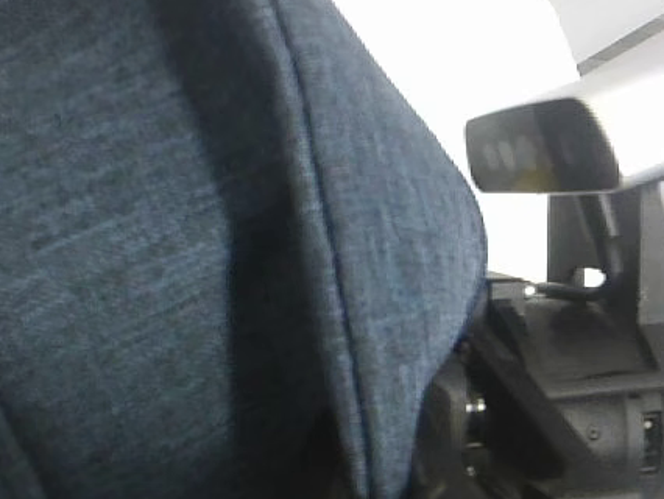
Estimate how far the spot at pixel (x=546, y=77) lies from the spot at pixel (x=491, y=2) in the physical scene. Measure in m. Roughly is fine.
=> 0.08 m.
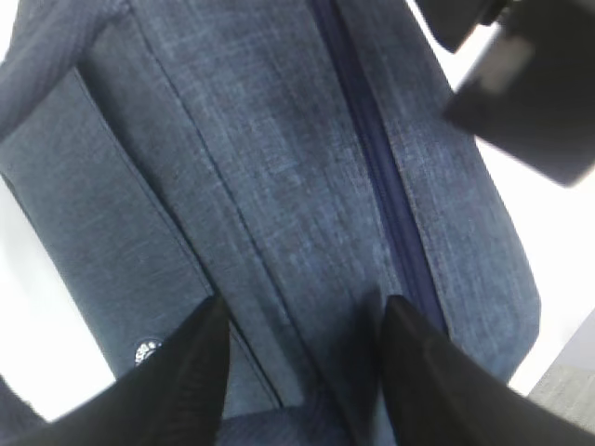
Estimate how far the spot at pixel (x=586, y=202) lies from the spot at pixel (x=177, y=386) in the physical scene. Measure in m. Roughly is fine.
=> 0.59 m.
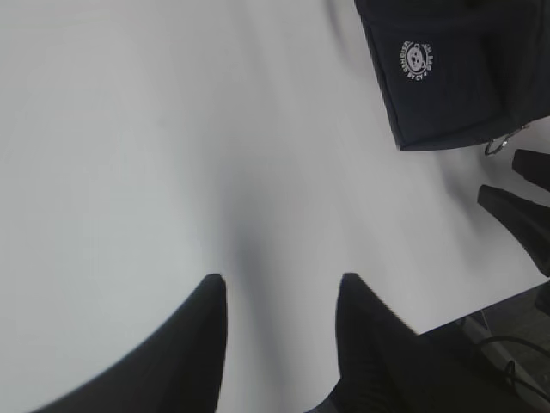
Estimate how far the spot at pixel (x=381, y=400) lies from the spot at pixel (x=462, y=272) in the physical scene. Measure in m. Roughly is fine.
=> 0.38 m.
